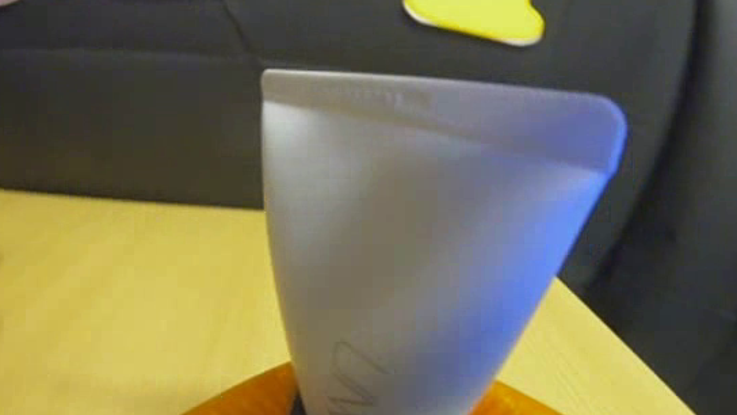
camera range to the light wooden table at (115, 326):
23.0 centimetres
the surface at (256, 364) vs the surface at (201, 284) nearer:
The surface at (256, 364)
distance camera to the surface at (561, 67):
44.0 centimetres
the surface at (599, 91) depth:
46.5 centimetres
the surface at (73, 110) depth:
37.2 centimetres
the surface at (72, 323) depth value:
21.9 centimetres
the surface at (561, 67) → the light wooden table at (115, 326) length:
54.8 centimetres
